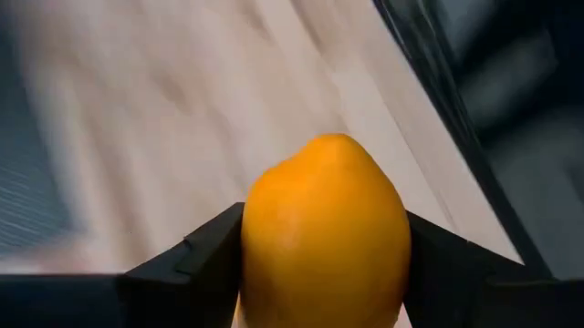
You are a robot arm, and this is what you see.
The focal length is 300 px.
[request] How far back from the lens is the spot at <306, 89>? Report lengths in centimeters.
[reply] Roughly 30.1 cm.
[request] The spot at <95, 65> is less than 70 cm from camera, true?
[reply] yes
[request] camera to the spot at <242, 312> distance pls
Report lengths in centimeters.
[reply] Depth: 8.9 cm.
[request] which of the spot at <445, 138> and the spot at <91, 243> does the camera see from farther away
[reply] The spot at <445, 138> is farther.
[request] depth of the spot at <163, 25>
Report lengths in centimeters.
[reply] Close to 29.9 cm.
